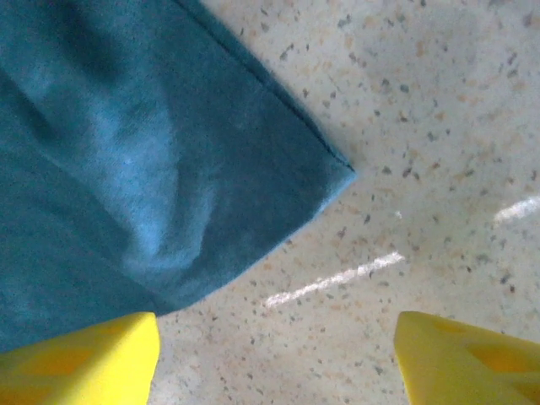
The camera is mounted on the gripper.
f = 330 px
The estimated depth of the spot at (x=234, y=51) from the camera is 101 millimetres.
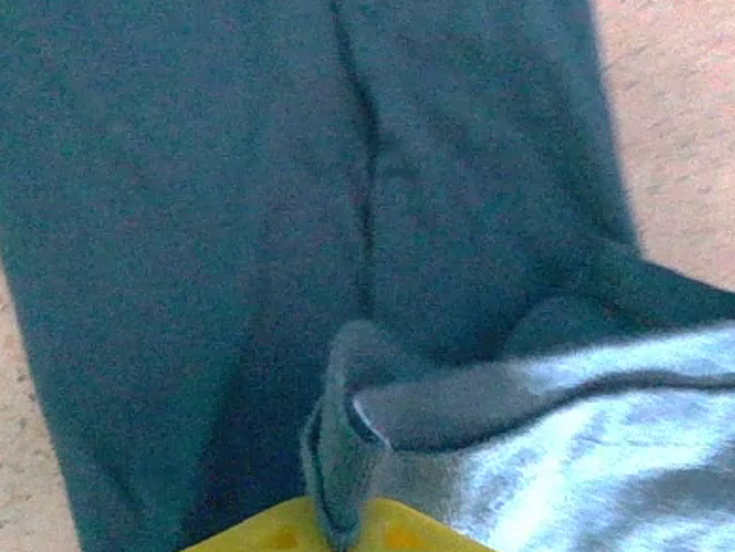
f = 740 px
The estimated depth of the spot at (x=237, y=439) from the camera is 204 millimetres.
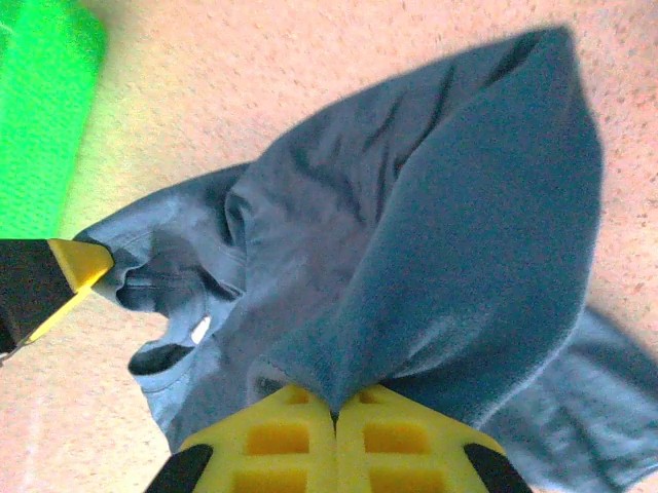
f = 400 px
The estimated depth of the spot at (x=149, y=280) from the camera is 281 millimetres.
